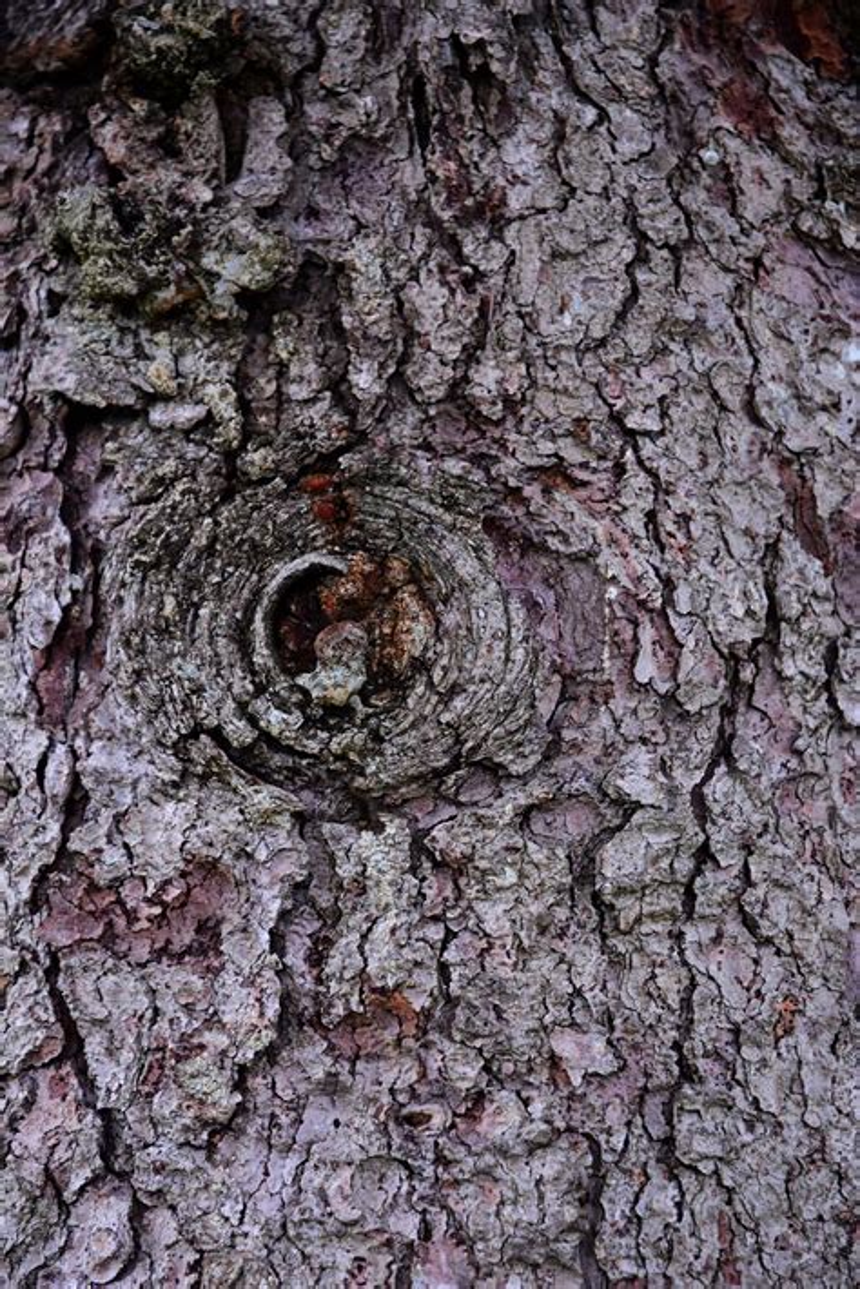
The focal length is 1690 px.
Relative to the camera, the circular knot swirl at (331, 630) sits at a depth of 476 millimetres.
The z-distance from the camera to the point at (9, 454) is 491 millimetres.
Straight-line distance, the circular knot swirl at (331, 630) to the point at (548, 1050): 132 millimetres.
The distance between the camera and the point at (548, 1050) comes out to 473 millimetres.
Measured from the camera, the point at (494, 68) is 487 millimetres away.
By my estimate, the point at (572, 694) is 481 millimetres from the camera.
